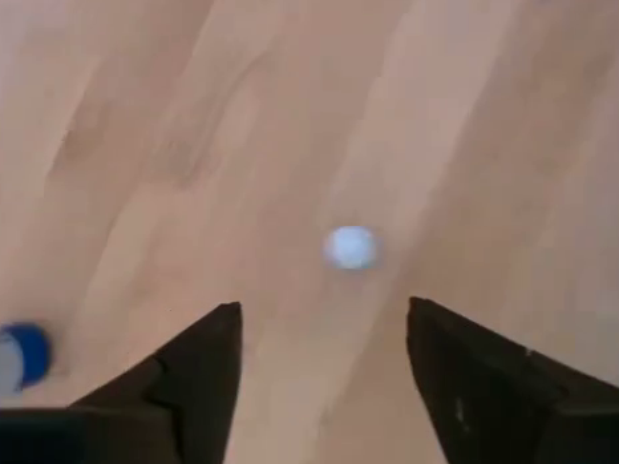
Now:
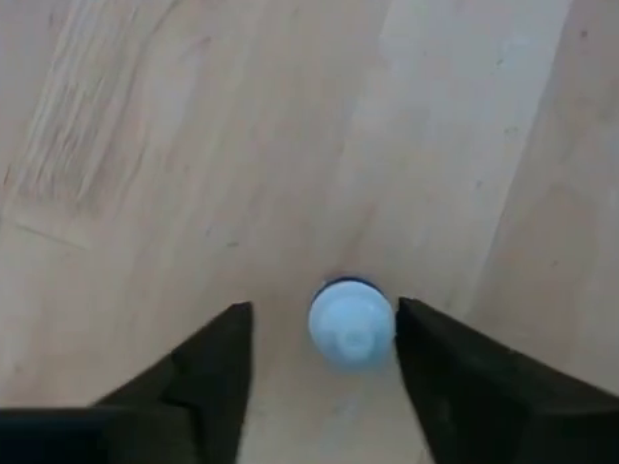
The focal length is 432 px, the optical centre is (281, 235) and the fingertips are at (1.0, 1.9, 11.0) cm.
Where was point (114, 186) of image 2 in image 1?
[208, 169]
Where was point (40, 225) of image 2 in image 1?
[161, 190]
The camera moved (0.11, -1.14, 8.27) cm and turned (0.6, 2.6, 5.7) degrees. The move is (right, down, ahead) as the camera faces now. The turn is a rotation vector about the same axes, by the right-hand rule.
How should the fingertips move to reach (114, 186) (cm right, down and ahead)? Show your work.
In image 1: (208, 169)
Lens distortion: small
Without the rotation = (208, 169) rotated by (-0.6, -2.6, -5.7) degrees = (182, 182)
Parallax in x = 182 - 114 = 68 px
Pixels from centre = 182 - 281 = -99 px
Depth = (focal length * move right - pixels from centre * move ahead) / parallax = (432 * 0.11 - (-99) * 8.27) / 68 = (47.52 - (-818.73)) / 68 = 866.25 / 68 = 12.7 cm
Right of the camera = (x - centre x) * depth / focal length = (114 - 281) * 12.7 / 432 = -4.9 cm
Down from the camera = (y - centre y) * depth / focal length = (186 - 235) * 12.7 / 432 = -1.4 cm
Offset = (right, down, depth) - fingertips = (-4.9, -1.4, 12.7) - (1.0, 1.9, 11.0) = (-5.9, -3.3, 1.7) cm
Would the fingertips close on that exact spot? no
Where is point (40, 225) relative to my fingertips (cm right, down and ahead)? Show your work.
In image 1: (161, 190)
Lens distortion: small
Without the rotation = (161, 190) rotated by (-0.6, -2.6, -5.7) degrees = (136, 207)
Parallax in x = 136 - 40 = 96 px
Pixels from centre = 136 - 281 = -145 px
Depth = (focal length * move right - pixels from centre * move ahead) / parallax = (432 * 0.11 - (-145) * 8.27) / 96 = (47.52 - (-1199.15)) / 96 = 1246.67 / 96 = 13.0 cm
Right of the camera = (x - centre x) * depth / focal length = (40 - 281) * 13.0 / 432 = -7.3 cm
Down from the camera = (y - centre y) * depth / focal length = (225 - 235) * 13.0 / 432 = -0.3 cm
Offset = (right, down, depth) - fingertips = (-7.3, -0.3, 13.0) - (1.0, 1.9, 11.0) = (-8.3, -2.2, 2.0) cm
Would the fingertips close on that exact spot? no
